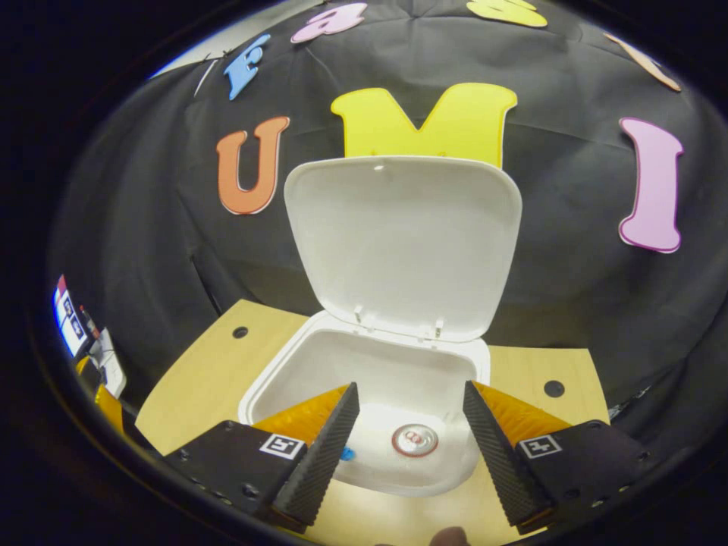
pixel 574,285 depth: 0.33 meters
depth to pixel 401,141: 0.37 meters
distance to pixel 268,356 minus distance to pixel 387,438: 0.25 meters
pixel 332,137 observed depth: 0.42 meters
depth at pixel 527,149: 0.28 meters
distance from pixel 298,128 to pixel 401,141: 0.25 meters
distance between pixel 268,356 and pixel 527,149: 0.75 meters
